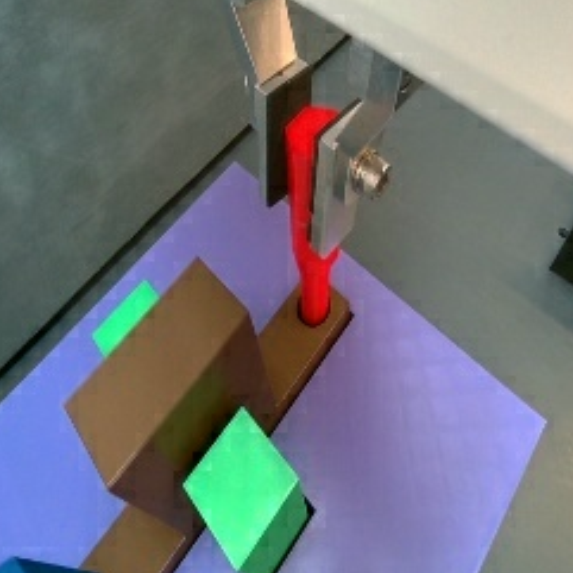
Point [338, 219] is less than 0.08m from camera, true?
no

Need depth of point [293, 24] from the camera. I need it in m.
around 0.394m

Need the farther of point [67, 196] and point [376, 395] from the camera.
point [67, 196]

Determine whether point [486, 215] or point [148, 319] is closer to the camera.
point [148, 319]

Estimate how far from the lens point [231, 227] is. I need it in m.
around 0.256m

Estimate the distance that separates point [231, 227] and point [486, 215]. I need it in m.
around 0.206m

